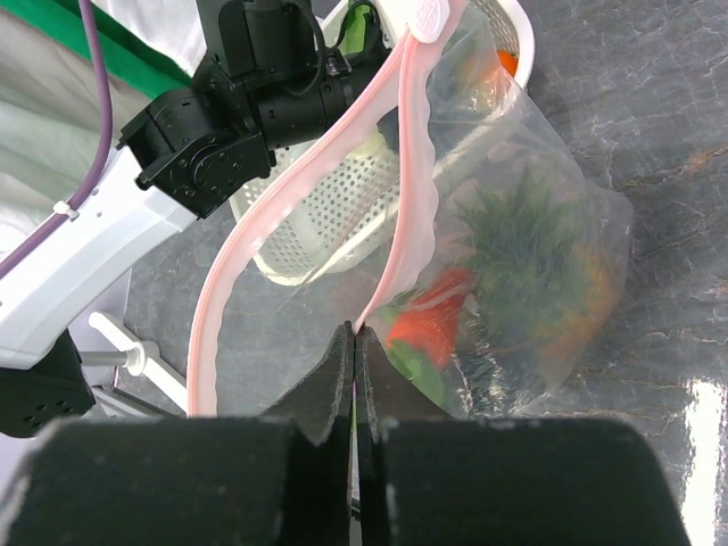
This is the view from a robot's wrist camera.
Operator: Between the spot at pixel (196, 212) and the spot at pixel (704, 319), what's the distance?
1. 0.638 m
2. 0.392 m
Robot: 2
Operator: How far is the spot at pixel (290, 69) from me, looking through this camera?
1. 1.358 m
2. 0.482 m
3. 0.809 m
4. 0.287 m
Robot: 4
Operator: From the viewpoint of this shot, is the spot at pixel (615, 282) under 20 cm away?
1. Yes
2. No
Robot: 2
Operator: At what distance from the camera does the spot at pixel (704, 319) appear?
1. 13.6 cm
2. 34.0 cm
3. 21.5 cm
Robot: 2
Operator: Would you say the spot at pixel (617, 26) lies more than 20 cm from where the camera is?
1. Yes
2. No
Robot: 1
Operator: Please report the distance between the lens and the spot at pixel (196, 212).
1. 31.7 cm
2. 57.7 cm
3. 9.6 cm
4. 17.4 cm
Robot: 1
